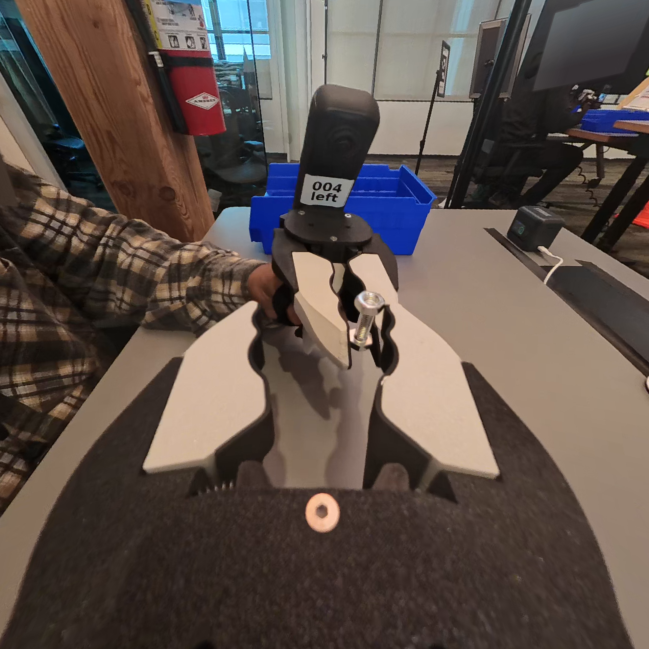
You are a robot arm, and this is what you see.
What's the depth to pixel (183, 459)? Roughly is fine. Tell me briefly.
The depth of pixel (183, 459) is 6 centimetres.
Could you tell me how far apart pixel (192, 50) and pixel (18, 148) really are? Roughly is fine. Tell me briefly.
The real-world distance between pixel (192, 50) and pixel (18, 148) is approximately 186 centimetres.
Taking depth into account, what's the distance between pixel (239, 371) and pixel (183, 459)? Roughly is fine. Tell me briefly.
The distance of pixel (239, 371) from pixel (183, 459) is about 3 centimetres.
